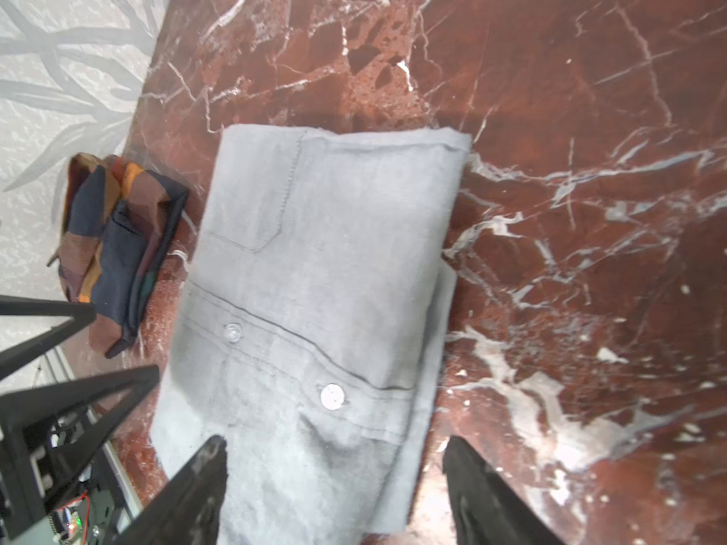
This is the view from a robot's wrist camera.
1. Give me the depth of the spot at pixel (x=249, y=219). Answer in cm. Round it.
Approximately 20 cm.
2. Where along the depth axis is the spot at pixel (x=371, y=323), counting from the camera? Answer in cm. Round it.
The depth is 15 cm.
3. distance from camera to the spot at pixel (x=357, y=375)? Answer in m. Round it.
0.16 m or so.
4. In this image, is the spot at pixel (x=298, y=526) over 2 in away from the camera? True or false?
True.
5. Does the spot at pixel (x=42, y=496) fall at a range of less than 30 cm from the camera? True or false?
True.
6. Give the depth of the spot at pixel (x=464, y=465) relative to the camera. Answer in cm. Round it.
The spot at pixel (x=464, y=465) sits about 8 cm away.
